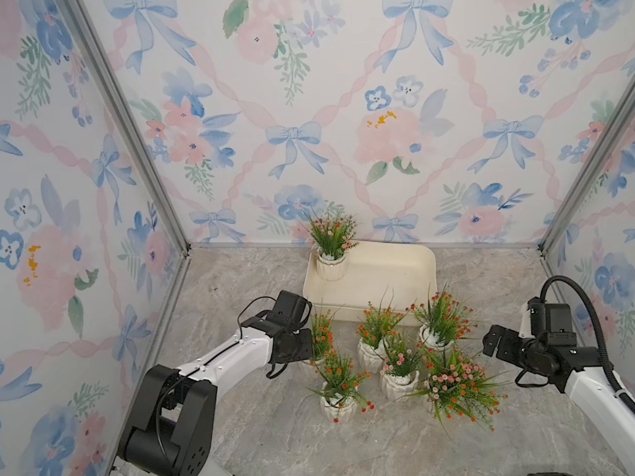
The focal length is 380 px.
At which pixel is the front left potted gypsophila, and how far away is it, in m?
(339, 401), 0.783 m
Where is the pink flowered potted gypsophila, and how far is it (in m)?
(332, 231), 1.042 m
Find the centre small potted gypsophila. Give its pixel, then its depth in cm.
(400, 371), 85.7 cm
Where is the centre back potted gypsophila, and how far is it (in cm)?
(378, 322), 91.1 cm
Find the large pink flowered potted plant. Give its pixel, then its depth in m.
(456, 384), 0.790 m
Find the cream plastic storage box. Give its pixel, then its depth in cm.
(395, 274), 114.9 cm
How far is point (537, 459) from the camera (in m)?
0.828
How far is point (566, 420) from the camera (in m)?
0.884
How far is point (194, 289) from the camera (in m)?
1.126
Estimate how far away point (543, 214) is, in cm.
118.9
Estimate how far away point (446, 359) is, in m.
0.821
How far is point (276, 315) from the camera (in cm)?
73.8
